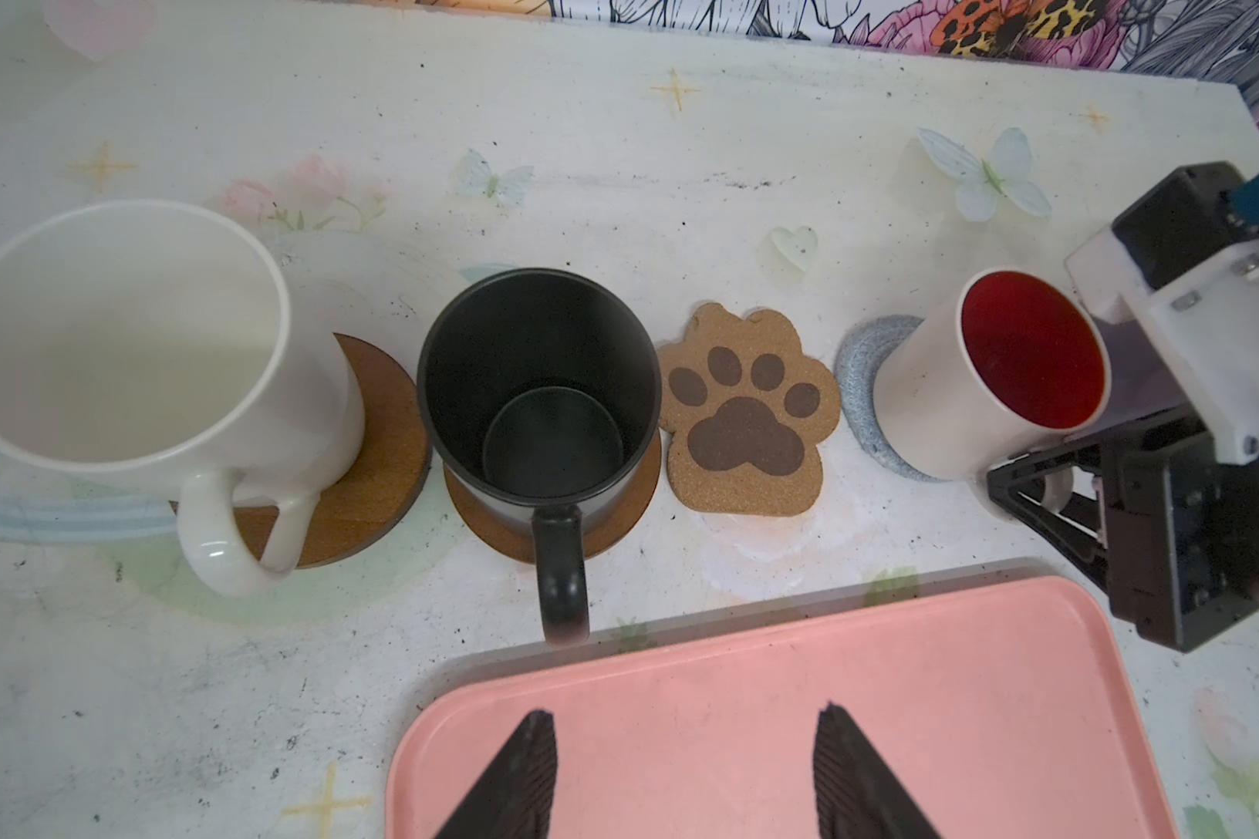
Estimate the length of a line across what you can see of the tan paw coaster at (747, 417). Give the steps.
True size ≈ 11.6 cm
Edges: (742, 513), (753, 313)
Size in the image = √((753 − 742)² + (513 − 313)²) = 200 px
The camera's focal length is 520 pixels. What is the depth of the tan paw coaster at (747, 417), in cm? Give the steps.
Distance = focal length × true size ÷ size in the image = 520 × 11.6 ÷ 200 = 30.2 cm
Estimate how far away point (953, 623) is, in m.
0.291
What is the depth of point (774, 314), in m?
0.321
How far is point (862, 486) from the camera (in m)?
0.307
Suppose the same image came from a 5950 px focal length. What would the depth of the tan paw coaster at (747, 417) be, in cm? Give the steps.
Distance = focal length × true size ÷ size in the image = 5950 × 11.6 ÷ 200 = 345.1 cm
